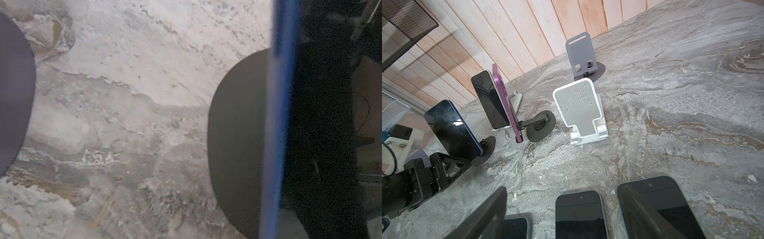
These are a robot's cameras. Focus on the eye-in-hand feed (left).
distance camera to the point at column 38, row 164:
13.8 cm
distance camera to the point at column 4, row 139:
14.1 cm
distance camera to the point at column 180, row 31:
14.6 cm
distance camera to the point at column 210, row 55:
14.2 cm
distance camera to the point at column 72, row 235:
13.0 cm
